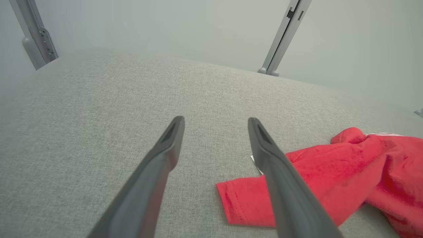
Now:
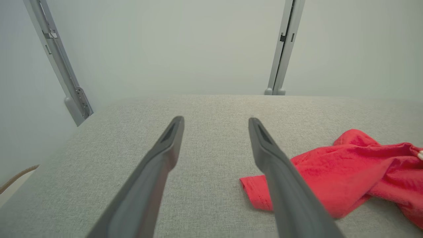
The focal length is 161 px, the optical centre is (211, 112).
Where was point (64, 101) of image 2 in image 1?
[22, 41]
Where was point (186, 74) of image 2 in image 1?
[176, 34]
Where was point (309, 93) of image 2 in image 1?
[302, 81]
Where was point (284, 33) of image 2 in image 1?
[292, 8]
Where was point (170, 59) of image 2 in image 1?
[158, 12]
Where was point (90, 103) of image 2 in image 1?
[55, 49]
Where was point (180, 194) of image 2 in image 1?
hidden
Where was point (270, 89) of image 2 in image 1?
[264, 69]
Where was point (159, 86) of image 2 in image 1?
[142, 43]
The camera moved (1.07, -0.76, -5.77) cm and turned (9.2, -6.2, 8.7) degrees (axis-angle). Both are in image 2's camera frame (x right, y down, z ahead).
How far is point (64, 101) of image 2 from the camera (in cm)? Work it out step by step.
In image 1: (22, 41)
Lens distortion: too large to triangulate
Depth by eye ≈ 69.3 cm
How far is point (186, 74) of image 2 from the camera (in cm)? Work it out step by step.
In image 1: (176, 34)
Lens distortion: small
Without the rotation = (176, 34) rotated by (-9.2, 6.2, -8.7) degrees = (187, 69)
Disparity in y = 69 - 74 = -5 px, too small to triangulate
Depth by eye ≈ 79.7 cm
